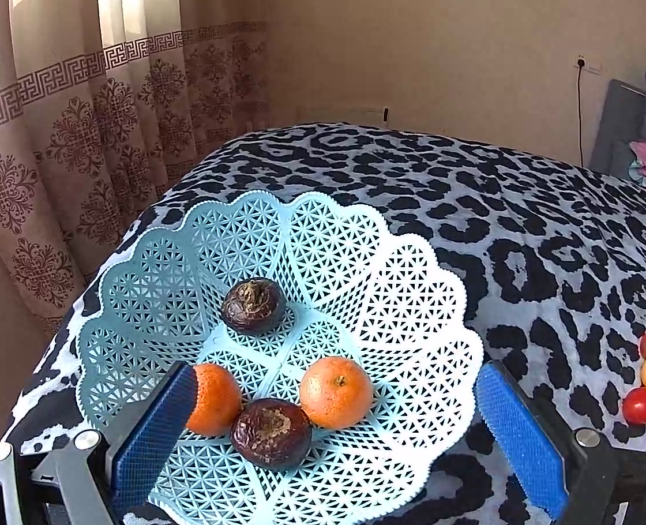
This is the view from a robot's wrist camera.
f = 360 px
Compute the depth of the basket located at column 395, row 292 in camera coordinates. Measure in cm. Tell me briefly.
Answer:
Its depth is about 22.9 cm.
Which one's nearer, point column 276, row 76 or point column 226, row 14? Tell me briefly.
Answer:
The nearer one is point column 226, row 14.
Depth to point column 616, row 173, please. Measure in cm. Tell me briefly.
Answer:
I'd say 122.0 cm.
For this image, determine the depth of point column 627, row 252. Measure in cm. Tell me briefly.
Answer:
Looks like 29.5 cm.
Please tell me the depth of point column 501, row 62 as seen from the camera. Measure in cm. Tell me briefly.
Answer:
Somewhere near 125.9 cm.
